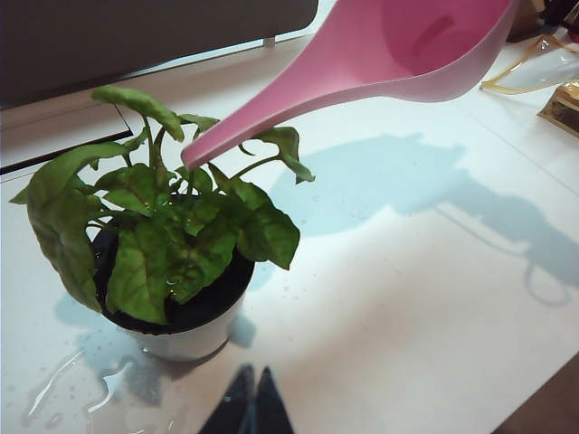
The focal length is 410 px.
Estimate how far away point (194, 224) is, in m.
0.263
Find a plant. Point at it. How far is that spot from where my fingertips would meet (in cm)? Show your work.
Where the fingertips would meet: at (257, 382), depth ≈ 9.5 cm
Plant: at (179, 225), depth ≈ 26.0 cm
Ahead = object depth - fingertip depth = 26.0 - 9.5 = 16.5 cm
Right of the fingertips ≈ -6.5 cm
Down from the fingertips ≈ -3.3 cm
Total distance = √(ahead² + right² + down²) = √(16.5² + (-6.5)² + (-3.3)²) = 18.0 cm
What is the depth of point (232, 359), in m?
0.419
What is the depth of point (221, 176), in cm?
29.1
